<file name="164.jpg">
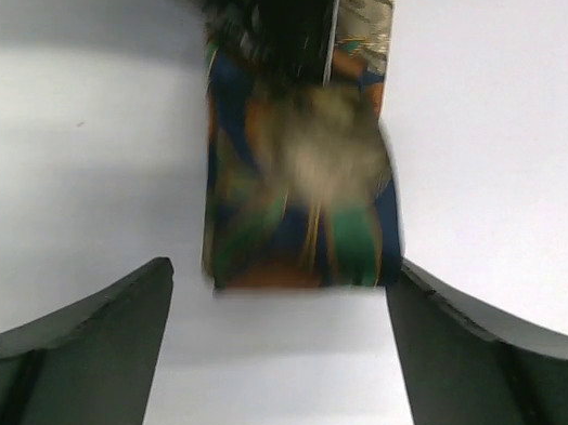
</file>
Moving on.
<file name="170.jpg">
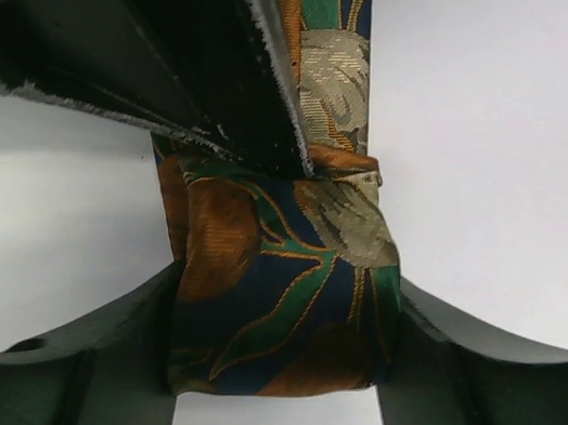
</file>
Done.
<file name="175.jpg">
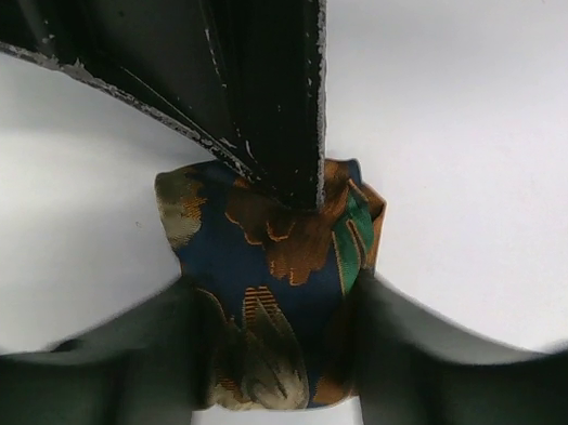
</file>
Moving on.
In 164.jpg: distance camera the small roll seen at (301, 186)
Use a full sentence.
Relative to the camera, the small roll seen at (301, 186) sits at a depth of 11.7 centimeters.
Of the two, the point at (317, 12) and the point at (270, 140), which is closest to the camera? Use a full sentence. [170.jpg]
In the depth comparison of the point at (317, 12) and the point at (270, 140), the closer one is the point at (270, 140).
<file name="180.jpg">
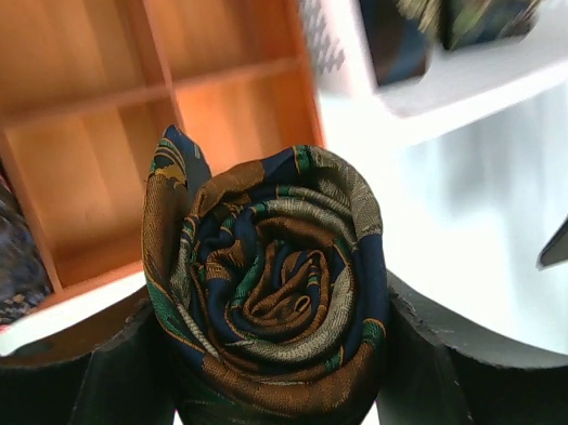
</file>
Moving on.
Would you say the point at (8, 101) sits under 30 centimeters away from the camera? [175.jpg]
yes
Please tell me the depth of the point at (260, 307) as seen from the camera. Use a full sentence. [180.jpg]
The point at (260, 307) has a depth from the camera of 10.0 centimeters.
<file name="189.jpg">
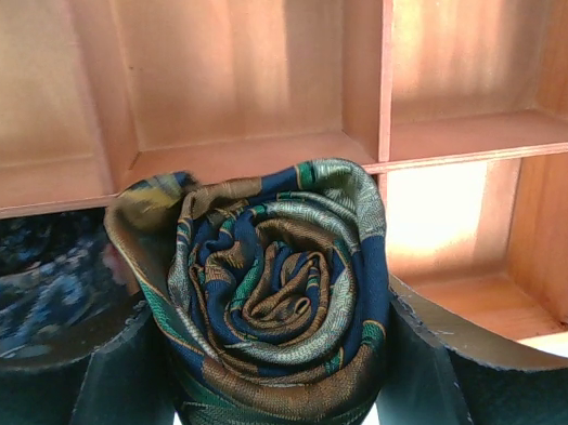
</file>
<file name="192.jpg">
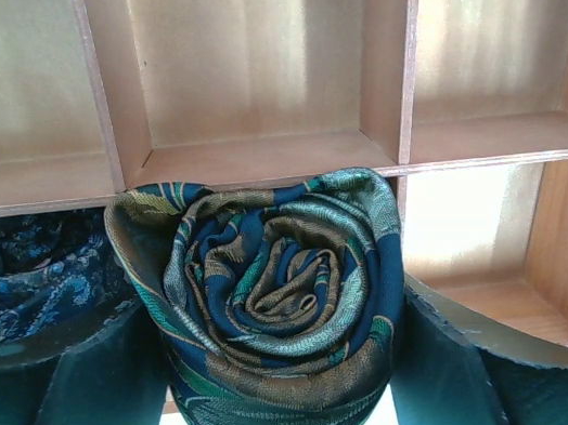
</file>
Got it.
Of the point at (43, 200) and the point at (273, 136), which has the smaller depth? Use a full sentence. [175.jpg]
Comparing how far the point at (43, 200) and the point at (273, 136) are from the camera, the nearer is the point at (273, 136).
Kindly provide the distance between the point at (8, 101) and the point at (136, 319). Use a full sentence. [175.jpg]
From the point at (8, 101) to the point at (136, 319) it is 11.9 centimeters.
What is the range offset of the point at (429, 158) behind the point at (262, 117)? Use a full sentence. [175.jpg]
Depth-wise, the point at (429, 158) exceeds the point at (262, 117) by 5.1 centimeters.
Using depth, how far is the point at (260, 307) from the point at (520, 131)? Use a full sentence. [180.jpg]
The point at (260, 307) and the point at (520, 131) sit about 45.6 centimeters from each other.
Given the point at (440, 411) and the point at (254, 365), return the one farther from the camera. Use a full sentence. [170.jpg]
Of the point at (440, 411) and the point at (254, 365), the one with the larger depth is the point at (254, 365).
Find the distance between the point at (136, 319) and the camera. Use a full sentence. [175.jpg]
The estimated depth of the point at (136, 319) from the camera is 9.0 centimeters.
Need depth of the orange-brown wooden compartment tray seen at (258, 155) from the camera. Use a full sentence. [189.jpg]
From where the picture was taken, the orange-brown wooden compartment tray seen at (258, 155) is about 15.0 centimeters away.
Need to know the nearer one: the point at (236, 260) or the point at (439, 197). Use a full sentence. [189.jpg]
Between the point at (439, 197) and the point at (236, 260), the nearer to the camera turns out to be the point at (236, 260).
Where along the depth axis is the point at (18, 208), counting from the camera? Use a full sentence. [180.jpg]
The z-distance from the camera to the point at (18, 208) is 19.1 centimeters.
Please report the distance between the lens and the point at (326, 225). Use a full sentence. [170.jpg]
Along the camera's viewing axis, the point at (326, 225) is 10.9 centimeters out.
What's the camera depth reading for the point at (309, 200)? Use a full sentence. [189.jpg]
The estimated depth of the point at (309, 200) from the camera is 11.3 centimeters.
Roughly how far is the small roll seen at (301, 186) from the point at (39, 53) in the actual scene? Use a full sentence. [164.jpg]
A string stretched from the small roll seen at (301, 186) to the point at (39, 53) would measure 9.6 centimeters.
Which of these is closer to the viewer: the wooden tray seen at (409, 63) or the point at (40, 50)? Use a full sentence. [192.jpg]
Of the point at (40, 50) and the wooden tray seen at (409, 63), the one nearer the lens is the wooden tray seen at (409, 63).
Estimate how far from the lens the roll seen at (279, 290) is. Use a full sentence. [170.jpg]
The z-distance from the camera to the roll seen at (279, 290) is 10.3 centimeters.
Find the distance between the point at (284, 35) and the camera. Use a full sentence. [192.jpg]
The image puts the point at (284, 35) at a depth of 15.0 centimeters.
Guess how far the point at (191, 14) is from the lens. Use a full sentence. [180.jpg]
In camera coordinates, the point at (191, 14) has a depth of 26.7 centimeters.
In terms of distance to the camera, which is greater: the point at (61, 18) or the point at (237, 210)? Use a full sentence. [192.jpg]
Measured from the camera, the farther of the point at (61, 18) and the point at (237, 210) is the point at (61, 18).
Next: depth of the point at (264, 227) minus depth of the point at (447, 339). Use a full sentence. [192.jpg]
From the viewpoint, the point at (264, 227) is farther than the point at (447, 339) by approximately 2.8 centimeters.
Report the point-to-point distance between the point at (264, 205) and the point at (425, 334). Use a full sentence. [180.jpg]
The real-world distance between the point at (264, 205) and the point at (425, 334) is approximately 5.1 centimeters.
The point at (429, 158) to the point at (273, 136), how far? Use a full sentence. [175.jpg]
Measured in 3D, the distance from the point at (429, 158) to the point at (273, 136) is 7.5 centimeters.
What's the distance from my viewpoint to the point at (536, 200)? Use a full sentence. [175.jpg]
From the look of it, the point at (536, 200) is 16.6 centimeters from the camera.
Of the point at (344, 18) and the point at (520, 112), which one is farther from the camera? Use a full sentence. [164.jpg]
Checking the point at (520, 112) against the point at (344, 18), the farther from the camera turns out to be the point at (520, 112).
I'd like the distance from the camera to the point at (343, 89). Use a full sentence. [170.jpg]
The point at (343, 89) appears at a camera distance of 13.9 centimeters.
